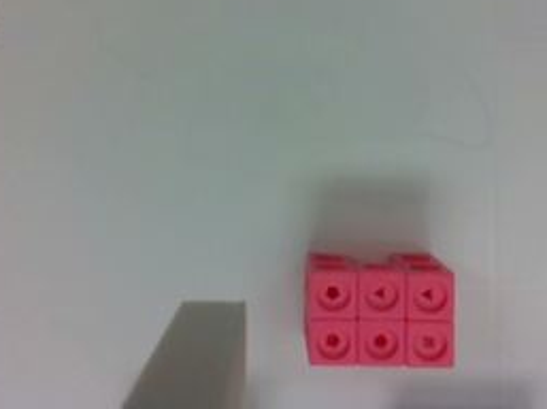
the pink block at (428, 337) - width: 19mm
